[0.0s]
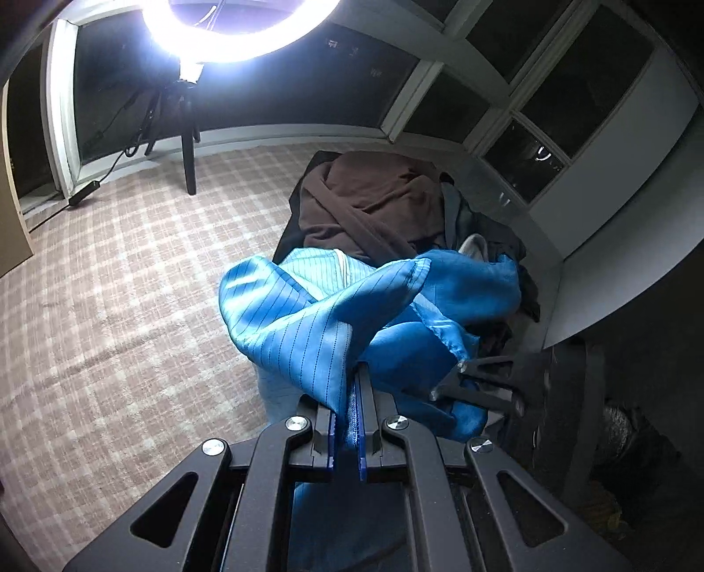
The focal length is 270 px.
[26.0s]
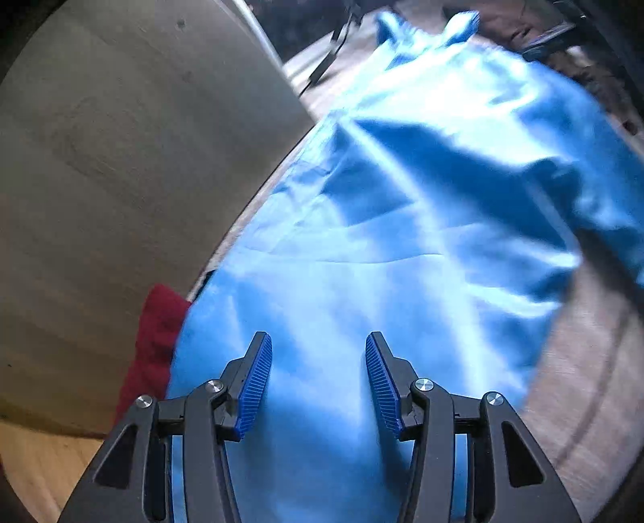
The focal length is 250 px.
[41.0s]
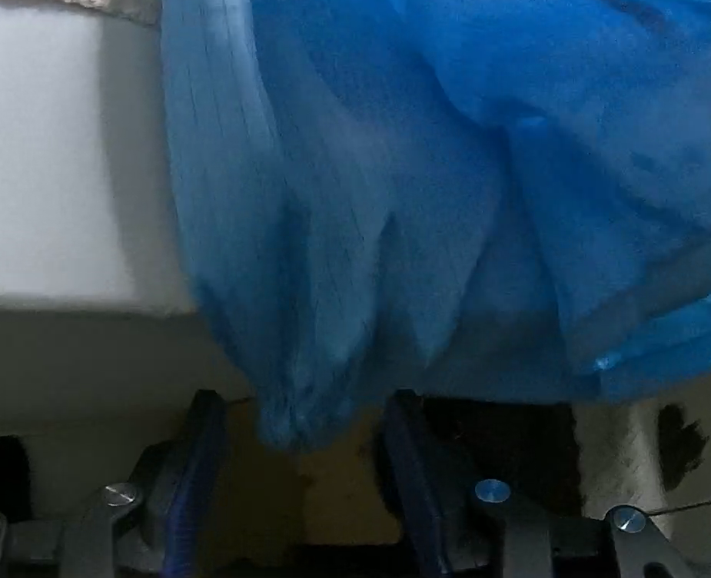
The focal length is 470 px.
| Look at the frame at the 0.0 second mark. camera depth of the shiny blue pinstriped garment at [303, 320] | 10.4 cm. |
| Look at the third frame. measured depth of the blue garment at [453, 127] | 12.5 cm. |
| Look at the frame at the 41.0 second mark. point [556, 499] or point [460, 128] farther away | Point [556, 499]. |
